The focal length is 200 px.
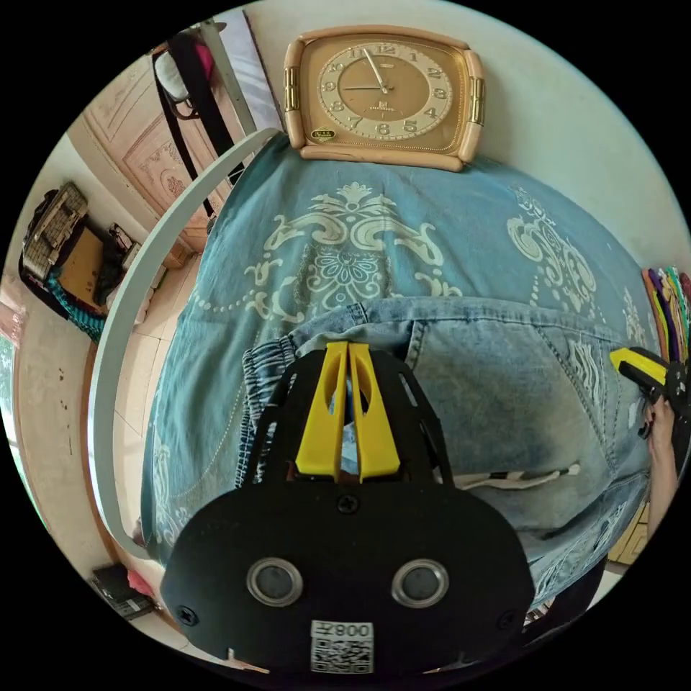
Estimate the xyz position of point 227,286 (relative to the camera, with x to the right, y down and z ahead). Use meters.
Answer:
(-0.180, -0.097, 0.262)

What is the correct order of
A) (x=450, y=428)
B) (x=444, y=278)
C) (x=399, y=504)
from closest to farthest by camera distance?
(x=399, y=504) → (x=450, y=428) → (x=444, y=278)

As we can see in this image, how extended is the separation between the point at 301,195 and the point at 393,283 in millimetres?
260

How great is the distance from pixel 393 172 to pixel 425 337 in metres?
0.371

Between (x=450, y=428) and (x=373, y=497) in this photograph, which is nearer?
(x=373, y=497)

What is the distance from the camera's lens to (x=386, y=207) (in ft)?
0.926

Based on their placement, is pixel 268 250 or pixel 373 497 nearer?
pixel 373 497

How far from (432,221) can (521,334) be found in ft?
0.715

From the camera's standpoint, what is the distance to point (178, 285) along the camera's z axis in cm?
111.9

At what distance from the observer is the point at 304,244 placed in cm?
26.8

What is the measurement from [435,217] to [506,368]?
0.258 metres

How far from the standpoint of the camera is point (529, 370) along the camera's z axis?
0.188m

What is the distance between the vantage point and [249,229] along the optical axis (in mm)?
289

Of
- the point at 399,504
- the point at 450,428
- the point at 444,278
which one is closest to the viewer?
the point at 399,504

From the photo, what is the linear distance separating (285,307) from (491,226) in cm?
37.7

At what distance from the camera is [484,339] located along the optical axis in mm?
201

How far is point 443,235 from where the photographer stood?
0.856ft

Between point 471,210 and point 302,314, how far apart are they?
357mm

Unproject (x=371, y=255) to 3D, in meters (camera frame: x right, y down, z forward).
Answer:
(0.033, -0.132, 0.258)

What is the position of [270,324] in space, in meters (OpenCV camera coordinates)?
(-0.097, -0.034, 0.239)

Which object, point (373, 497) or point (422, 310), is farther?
point (422, 310)

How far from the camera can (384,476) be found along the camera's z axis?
6.1 centimetres

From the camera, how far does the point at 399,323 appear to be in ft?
0.688
